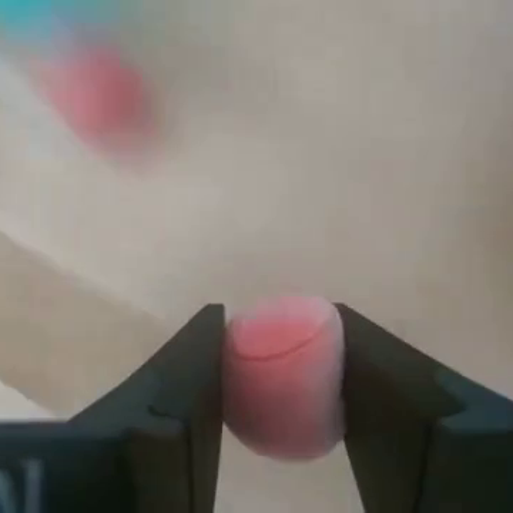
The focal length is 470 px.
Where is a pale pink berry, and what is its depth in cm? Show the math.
Position in the image: (282, 374)
Edges: (283, 297), (283, 459)
Size in the image = 459 - 297 = 162 px
Actual size ≈ 3.1 cm
Depth = focal length × actual size / size in the image = 470 × 3.1 / 162 = 9.0 cm
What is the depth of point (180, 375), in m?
0.069
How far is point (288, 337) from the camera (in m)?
0.085
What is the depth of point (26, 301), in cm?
17.7
